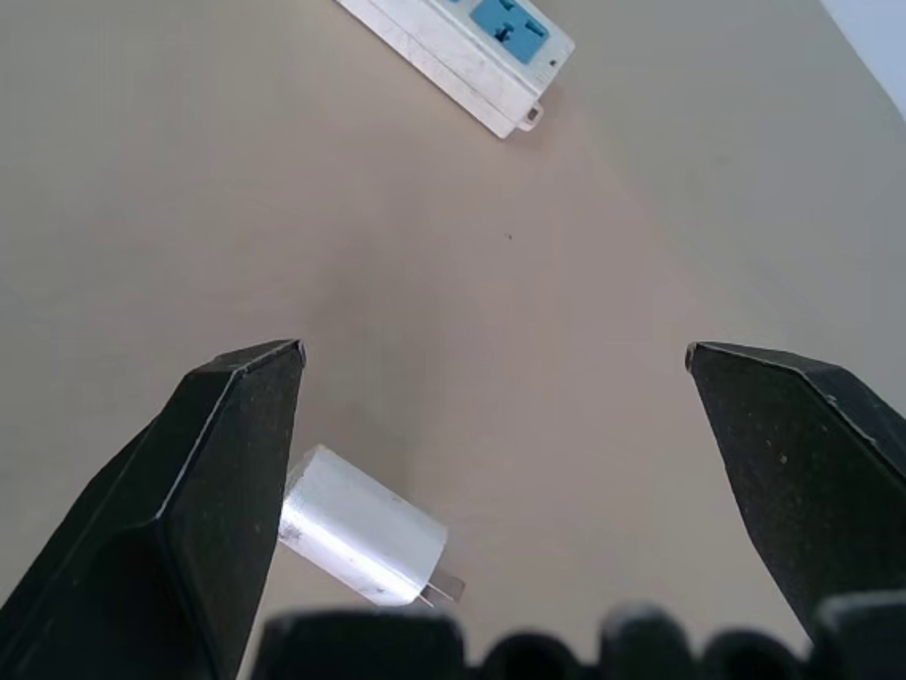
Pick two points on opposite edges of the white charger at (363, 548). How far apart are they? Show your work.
Actual span ≈ 2.7 cm
Opposite edges: (342, 581), (398, 496)
Span in the image = sqrt((398 - 342)^2 + (581 - 496)^2) = 102 px
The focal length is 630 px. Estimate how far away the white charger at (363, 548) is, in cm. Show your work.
Distance from the camera = focal length * actual span / span in the image = 630 * 2.7 / 102 = 16.7 cm
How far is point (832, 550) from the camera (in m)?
0.068
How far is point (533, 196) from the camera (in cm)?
28.1
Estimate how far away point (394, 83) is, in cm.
27.2
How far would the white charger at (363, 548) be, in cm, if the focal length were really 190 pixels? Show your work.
Distance from the camera = focal length * actual span / span in the image = 190 * 2.7 / 102 = 5.0 cm
